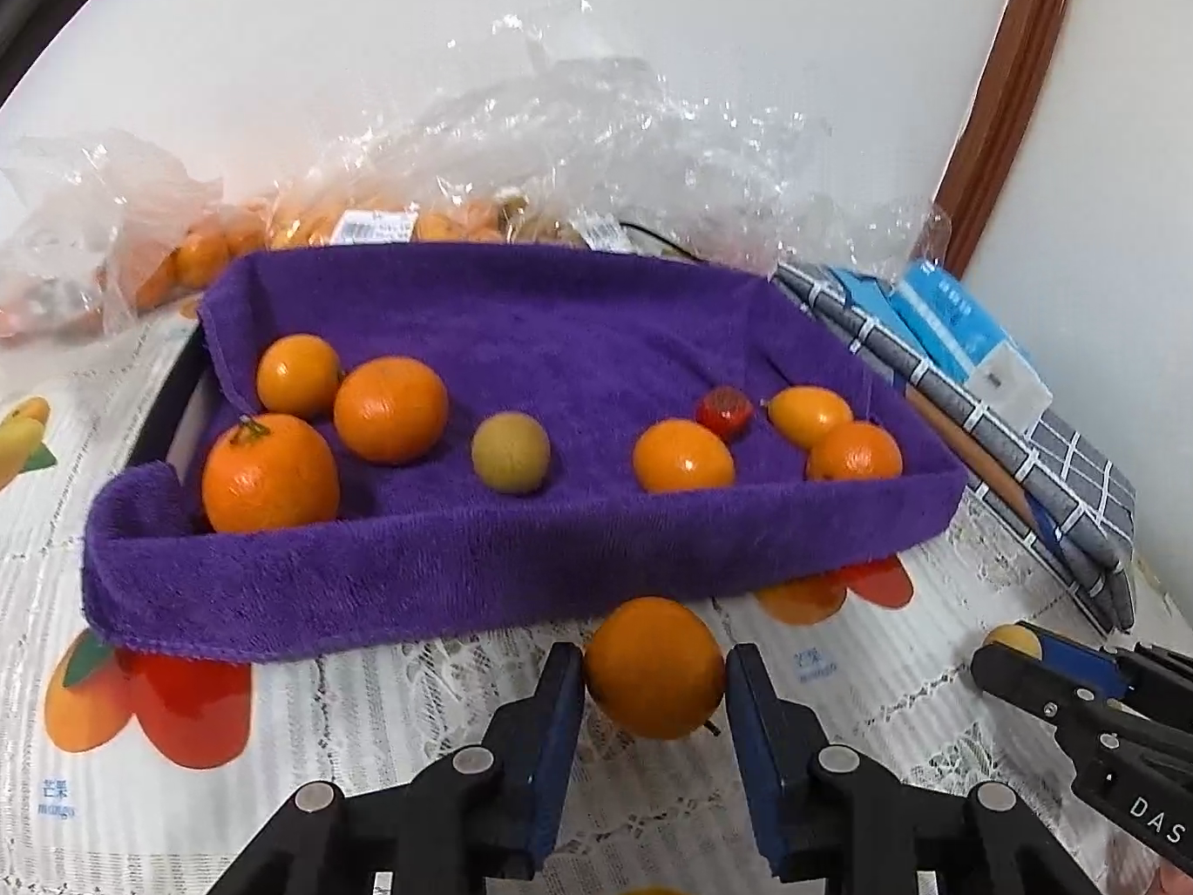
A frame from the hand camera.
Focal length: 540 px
Prompt: I'm wondering whether the orange located at (654,666) is less wide than 0.02 m.
A: No
B: Yes
Response: A

Prompt: Does the orange located at (654,666) or the purple towel sit farther from the camera?
A: the purple towel
B: the orange
Response: A

Prompt: Looking at this photo, what's the depth of the yellow-green fruit located at (510,450)?
A: 0.164 m
B: 0.078 m
C: 0.345 m
Response: A

